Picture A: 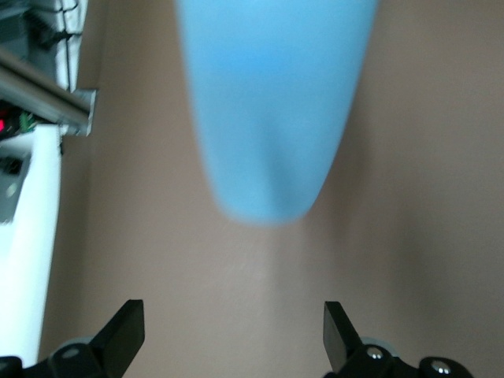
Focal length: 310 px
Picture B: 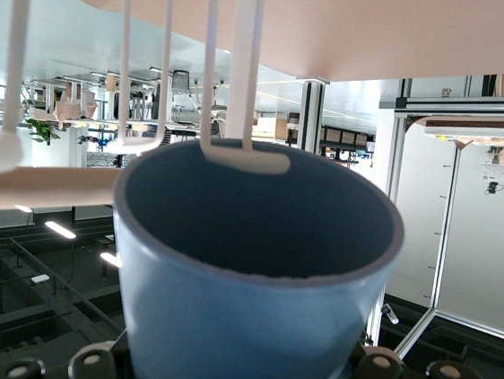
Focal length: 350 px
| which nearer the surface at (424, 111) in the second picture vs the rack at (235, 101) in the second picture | The rack at (235, 101) in the second picture. |
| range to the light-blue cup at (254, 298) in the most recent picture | 8 cm. |
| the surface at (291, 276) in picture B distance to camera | 15 cm. |
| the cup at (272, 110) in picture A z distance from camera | 21 cm. |
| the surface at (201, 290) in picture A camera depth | 43 cm. |
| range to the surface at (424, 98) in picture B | 117 cm. |
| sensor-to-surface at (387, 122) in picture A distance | 43 cm. |
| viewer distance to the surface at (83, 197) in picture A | 47 cm. |
